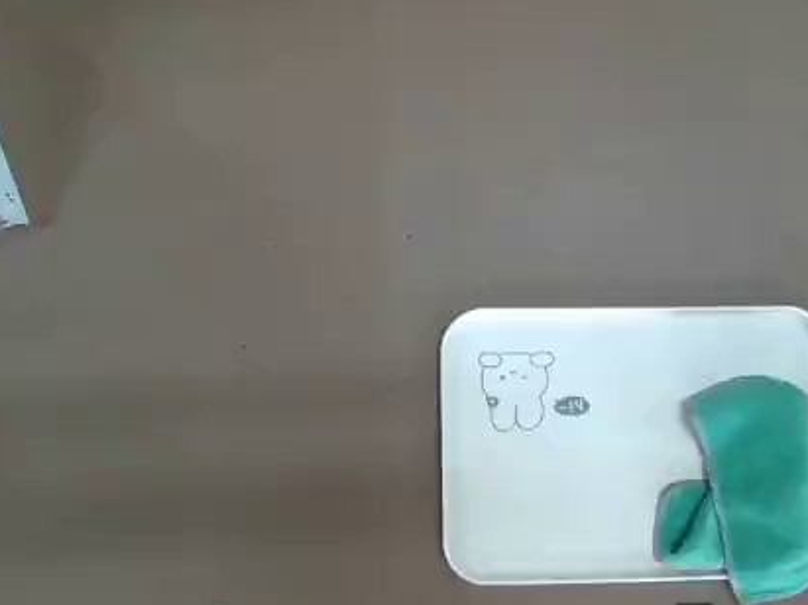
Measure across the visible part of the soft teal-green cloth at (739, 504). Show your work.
Actual size ~ 17.3 cm
Opposite edges: (717, 385), (758, 601)
Size in the image = sqrt((758 - 717)**2 + (601 - 385)**2) = 220 px
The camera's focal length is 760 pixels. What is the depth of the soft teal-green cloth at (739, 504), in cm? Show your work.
Depth = focal length * actual size / size in the image = 760 * 17.3 / 220 = 59.8 cm
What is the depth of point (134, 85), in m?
0.58
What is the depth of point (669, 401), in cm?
61.1
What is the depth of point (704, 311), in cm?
60.7
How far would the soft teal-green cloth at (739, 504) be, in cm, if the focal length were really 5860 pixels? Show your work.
Depth = focal length * actual size / size in the image = 5860 * 17.3 / 220 = 460.8 cm
